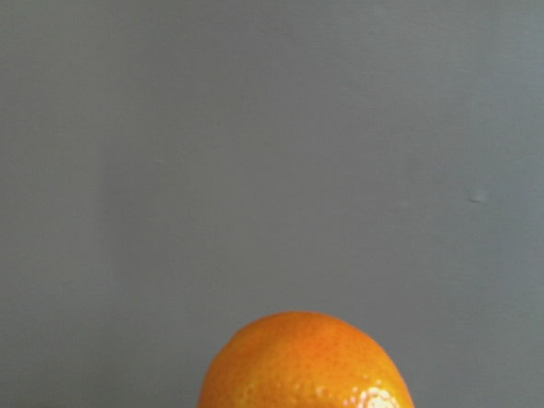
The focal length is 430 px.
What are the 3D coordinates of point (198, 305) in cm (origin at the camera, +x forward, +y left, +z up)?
(21.5, 3.7, -5.1)

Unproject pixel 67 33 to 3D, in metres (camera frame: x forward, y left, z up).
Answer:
(0.217, 0.105, 0.088)

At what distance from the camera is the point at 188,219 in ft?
0.704

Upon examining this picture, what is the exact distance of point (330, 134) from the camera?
8.25 inches

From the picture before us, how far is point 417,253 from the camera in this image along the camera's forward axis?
0.682 feet

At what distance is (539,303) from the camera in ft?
0.672

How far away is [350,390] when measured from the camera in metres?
0.113

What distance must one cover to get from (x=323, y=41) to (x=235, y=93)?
50 millimetres

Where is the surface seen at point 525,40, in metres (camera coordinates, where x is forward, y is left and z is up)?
(0.204, -0.121, 0.078)

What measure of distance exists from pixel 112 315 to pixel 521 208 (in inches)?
8.20

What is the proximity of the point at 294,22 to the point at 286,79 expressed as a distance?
0.093ft

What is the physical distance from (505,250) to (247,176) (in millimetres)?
129

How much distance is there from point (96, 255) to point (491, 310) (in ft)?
0.646

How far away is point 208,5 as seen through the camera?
212 mm

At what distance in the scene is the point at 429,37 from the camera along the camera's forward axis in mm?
206

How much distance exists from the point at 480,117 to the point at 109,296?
0.668 ft

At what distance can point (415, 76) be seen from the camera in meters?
0.207

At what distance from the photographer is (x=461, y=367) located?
20.6 centimetres
